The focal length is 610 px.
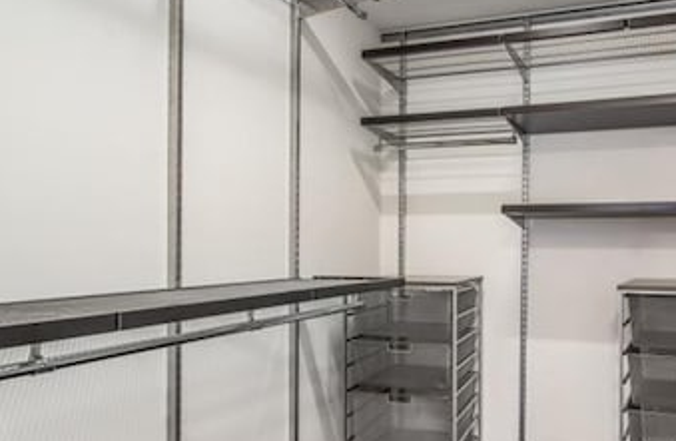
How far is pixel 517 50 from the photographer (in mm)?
2831

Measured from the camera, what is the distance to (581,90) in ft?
8.95

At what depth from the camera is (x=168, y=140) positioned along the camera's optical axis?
1.81 meters

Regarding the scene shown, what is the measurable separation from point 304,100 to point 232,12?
1.66 feet

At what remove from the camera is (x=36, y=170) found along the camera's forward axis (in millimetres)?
1451

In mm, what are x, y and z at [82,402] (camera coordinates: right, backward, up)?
(-616, -1557, -445)

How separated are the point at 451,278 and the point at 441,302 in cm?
23

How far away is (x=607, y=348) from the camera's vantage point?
2629 millimetres

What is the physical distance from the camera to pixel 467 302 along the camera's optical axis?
105 inches

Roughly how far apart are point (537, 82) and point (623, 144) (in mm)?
488

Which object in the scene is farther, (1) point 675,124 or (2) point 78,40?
(1) point 675,124

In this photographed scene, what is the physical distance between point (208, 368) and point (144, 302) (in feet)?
2.24

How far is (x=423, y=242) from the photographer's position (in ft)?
10.0

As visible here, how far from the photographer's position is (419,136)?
3.05 meters

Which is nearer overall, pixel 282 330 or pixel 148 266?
pixel 148 266

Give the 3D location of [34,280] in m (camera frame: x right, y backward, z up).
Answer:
(-0.67, -1.44, -0.14)

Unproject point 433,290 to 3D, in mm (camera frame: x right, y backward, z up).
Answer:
(399, -2485, -288)

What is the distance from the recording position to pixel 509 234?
9.35ft

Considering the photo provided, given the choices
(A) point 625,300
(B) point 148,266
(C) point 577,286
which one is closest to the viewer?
(B) point 148,266

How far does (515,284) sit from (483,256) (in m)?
0.20

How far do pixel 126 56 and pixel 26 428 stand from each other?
938 millimetres

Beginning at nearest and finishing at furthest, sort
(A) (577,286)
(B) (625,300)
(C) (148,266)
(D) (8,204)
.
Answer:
(D) (8,204)
(C) (148,266)
(B) (625,300)
(A) (577,286)

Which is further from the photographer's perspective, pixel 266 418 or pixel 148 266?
pixel 266 418
